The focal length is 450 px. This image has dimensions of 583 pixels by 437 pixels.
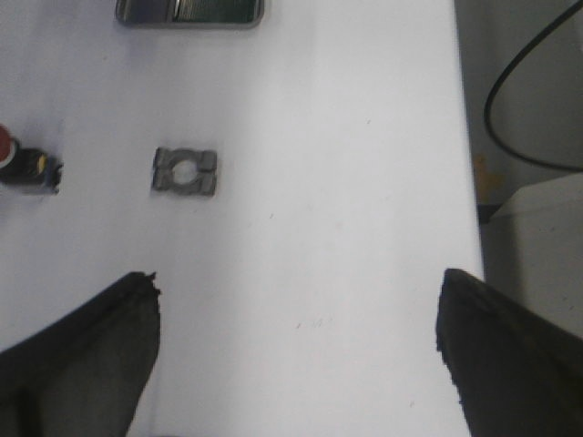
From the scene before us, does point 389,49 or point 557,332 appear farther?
point 389,49

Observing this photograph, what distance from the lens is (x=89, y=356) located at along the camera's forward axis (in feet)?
0.253

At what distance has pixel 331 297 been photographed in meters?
0.347

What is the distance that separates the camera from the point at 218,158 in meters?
0.390

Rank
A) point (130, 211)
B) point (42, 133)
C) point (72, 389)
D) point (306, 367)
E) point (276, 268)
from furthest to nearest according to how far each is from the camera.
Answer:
point (42, 133) > point (130, 211) > point (276, 268) > point (306, 367) > point (72, 389)

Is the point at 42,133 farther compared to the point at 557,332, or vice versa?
the point at 42,133

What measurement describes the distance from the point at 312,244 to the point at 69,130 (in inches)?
9.61

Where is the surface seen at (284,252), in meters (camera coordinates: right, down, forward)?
(-0.006, 0.044, 0.361)

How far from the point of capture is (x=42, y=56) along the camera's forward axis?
0.435m

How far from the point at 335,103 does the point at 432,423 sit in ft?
0.865

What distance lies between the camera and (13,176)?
0.353m

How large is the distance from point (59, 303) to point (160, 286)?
82mm

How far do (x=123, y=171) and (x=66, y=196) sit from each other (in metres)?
0.052

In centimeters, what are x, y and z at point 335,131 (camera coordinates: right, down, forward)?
(3.8, -5.8, 39.0)

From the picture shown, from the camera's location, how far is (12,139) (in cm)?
33.4

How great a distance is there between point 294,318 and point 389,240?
9.7cm

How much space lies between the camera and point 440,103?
1.285 feet

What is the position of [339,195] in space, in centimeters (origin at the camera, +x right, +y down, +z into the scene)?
(3.9, -0.3, 37.2)

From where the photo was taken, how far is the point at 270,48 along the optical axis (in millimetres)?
422

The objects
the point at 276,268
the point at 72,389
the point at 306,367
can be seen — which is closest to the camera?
the point at 72,389

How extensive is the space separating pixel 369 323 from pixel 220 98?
0.766ft

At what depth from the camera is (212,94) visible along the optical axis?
1.346ft

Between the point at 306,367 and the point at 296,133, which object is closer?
the point at 306,367
